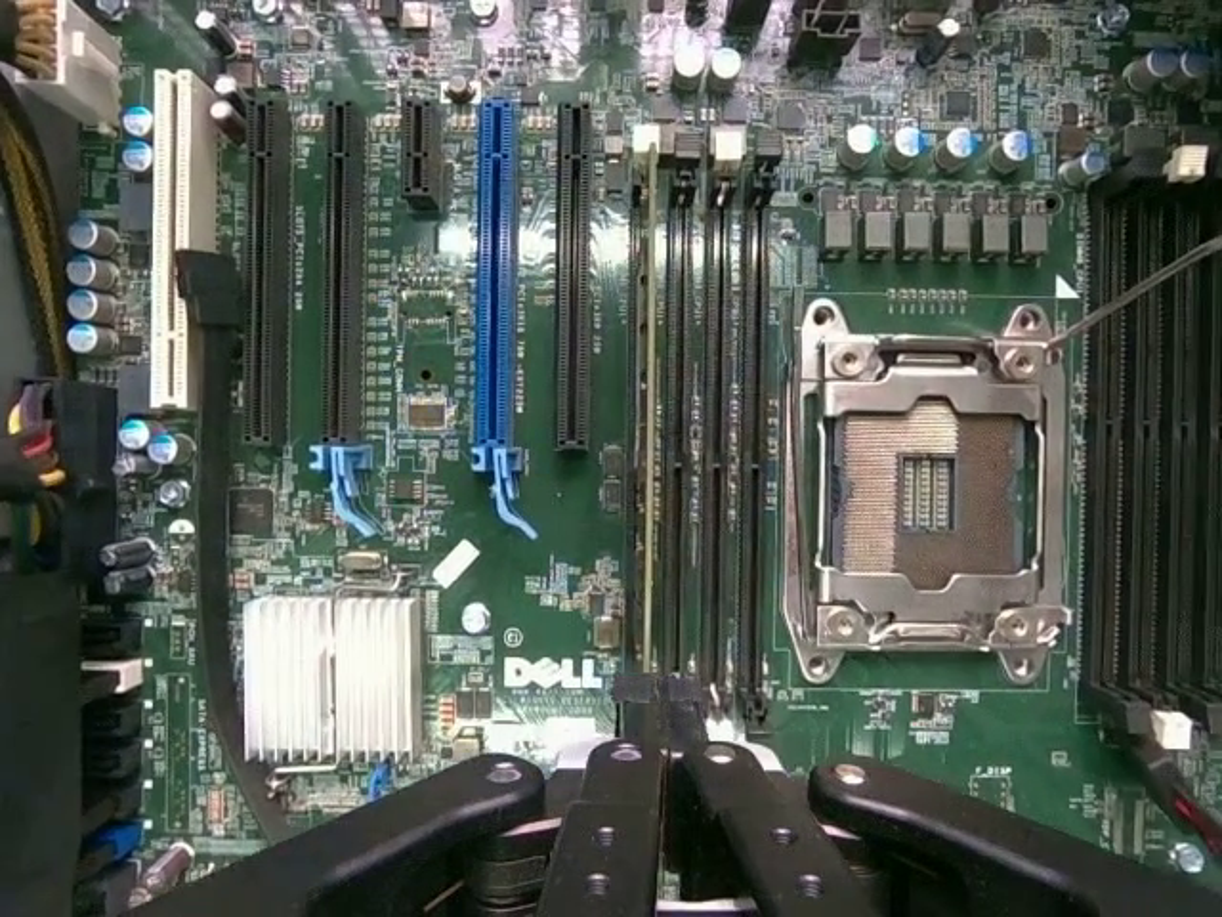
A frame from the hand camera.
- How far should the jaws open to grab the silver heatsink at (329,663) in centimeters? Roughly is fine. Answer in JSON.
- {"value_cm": 5}
